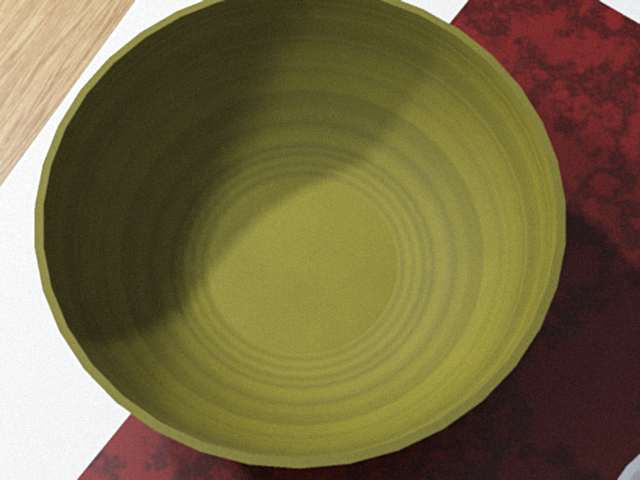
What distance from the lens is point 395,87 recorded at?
439 millimetres

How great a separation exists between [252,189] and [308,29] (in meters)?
0.064

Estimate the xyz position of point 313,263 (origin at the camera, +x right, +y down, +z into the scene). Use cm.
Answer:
(-0.2, 0.9, 43.5)

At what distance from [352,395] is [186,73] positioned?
0.437ft

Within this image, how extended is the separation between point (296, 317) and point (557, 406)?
0.325 feet

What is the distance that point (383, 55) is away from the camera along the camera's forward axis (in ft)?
1.426

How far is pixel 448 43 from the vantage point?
0.416 m

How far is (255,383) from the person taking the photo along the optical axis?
0.414 metres

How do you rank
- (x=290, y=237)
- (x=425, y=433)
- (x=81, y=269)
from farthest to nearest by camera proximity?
1. (x=290, y=237)
2. (x=81, y=269)
3. (x=425, y=433)

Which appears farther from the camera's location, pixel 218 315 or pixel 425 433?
pixel 218 315

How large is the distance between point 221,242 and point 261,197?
0.024 meters

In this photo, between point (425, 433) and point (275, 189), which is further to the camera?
point (275, 189)

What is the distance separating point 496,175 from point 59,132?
0.507 feet

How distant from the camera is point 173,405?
0.387 meters

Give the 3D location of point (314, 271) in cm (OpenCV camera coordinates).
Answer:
(-0.2, 1.2, 43.4)

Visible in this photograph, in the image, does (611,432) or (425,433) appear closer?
(425,433)

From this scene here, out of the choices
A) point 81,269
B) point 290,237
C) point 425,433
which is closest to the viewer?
point 425,433

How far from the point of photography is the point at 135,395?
0.377 metres

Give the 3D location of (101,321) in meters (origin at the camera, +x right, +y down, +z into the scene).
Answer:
(-0.074, 0.028, 0.398)

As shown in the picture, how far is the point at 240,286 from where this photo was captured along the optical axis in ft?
1.416

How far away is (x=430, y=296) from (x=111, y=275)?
0.115 m

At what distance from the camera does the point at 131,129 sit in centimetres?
42.7

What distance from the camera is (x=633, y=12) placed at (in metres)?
0.482
